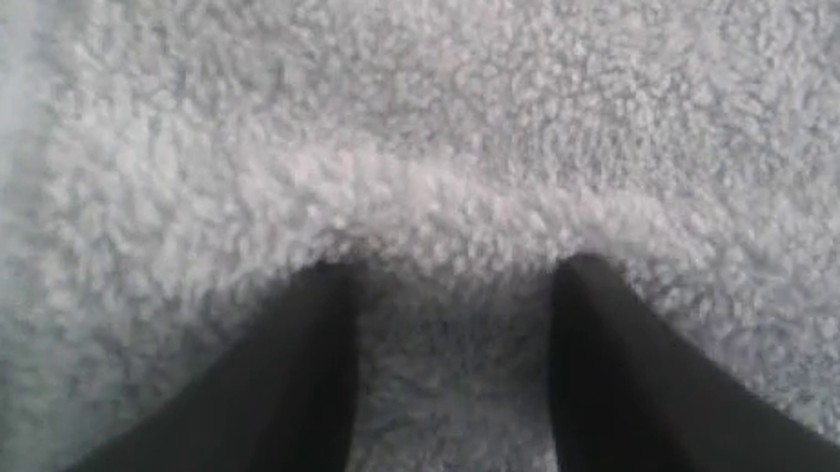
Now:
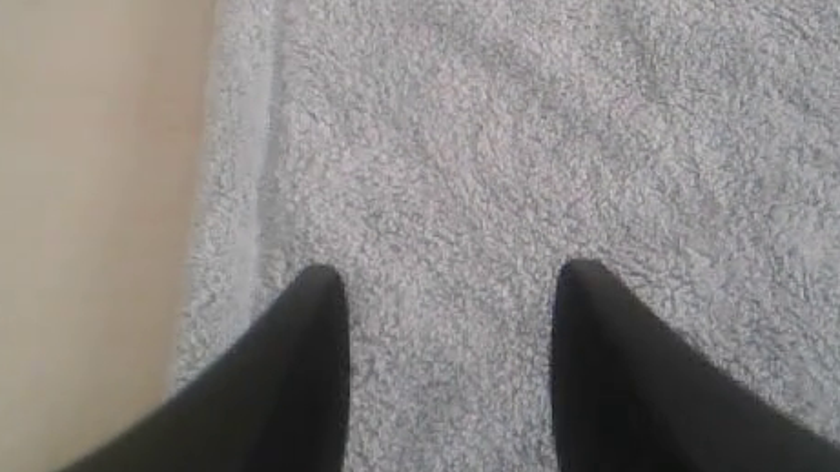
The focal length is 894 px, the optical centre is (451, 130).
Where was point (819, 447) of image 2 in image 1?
on the gripper
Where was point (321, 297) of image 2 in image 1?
on the gripper
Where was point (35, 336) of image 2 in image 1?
out of view
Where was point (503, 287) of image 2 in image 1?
out of view
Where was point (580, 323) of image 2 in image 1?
on the gripper
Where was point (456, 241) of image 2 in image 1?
out of view
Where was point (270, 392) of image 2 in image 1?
on the gripper
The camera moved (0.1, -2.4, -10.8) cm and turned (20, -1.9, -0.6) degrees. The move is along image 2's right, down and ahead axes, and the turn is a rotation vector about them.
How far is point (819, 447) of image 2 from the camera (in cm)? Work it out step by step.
In image 1: it moves with the camera, so can't triangulate
Depth by eye ≈ 7.4 cm
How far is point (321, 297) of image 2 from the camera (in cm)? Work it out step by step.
In image 1: it moves with the camera, so can't triangulate
Depth by eye ≈ 10.4 cm
